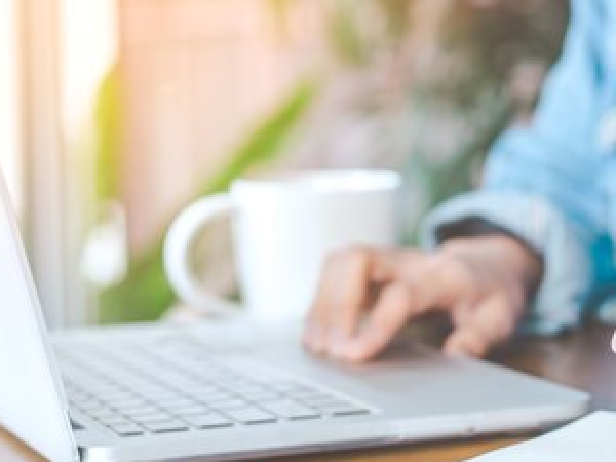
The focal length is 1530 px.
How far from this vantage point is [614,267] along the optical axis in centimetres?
135

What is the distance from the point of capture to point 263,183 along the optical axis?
4.15ft

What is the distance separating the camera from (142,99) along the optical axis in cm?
250

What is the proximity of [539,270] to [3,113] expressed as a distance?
4.60ft

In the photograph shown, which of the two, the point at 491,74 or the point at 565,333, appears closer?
the point at 565,333

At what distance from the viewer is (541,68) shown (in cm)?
285

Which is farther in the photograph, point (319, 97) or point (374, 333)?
point (319, 97)

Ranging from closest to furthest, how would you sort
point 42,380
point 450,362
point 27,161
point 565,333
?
point 42,380, point 450,362, point 565,333, point 27,161

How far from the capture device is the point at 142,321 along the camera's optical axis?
8.19 feet

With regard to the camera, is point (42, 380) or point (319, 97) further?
point (319, 97)

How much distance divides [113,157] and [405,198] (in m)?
0.55

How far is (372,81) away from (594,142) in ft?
4.35

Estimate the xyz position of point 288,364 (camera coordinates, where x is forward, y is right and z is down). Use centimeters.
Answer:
(99, -1, 9)

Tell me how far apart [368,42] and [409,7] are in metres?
0.10

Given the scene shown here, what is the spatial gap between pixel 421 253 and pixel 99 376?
0.28 meters

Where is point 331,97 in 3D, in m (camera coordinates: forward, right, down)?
(2.68, 0.04, -0.23)

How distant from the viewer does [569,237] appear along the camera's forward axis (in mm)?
1241

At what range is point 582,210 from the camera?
1373 mm

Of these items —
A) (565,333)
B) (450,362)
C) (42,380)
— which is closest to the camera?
(42,380)

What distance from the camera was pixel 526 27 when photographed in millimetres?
2822

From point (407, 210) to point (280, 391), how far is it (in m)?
1.84

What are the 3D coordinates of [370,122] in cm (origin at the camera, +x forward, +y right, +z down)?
(271, 11, -19)

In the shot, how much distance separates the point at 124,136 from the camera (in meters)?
2.48
